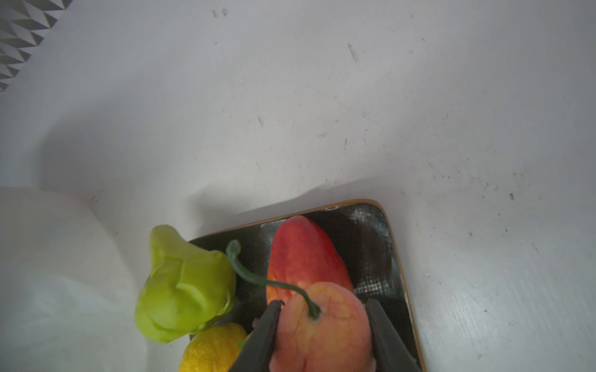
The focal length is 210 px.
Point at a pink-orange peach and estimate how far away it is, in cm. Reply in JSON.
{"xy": [326, 344], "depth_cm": 7.0}
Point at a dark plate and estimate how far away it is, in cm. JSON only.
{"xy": [354, 223], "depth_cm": 14.5}
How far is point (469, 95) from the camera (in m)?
0.136
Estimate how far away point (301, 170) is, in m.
0.174
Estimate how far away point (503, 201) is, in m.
0.129
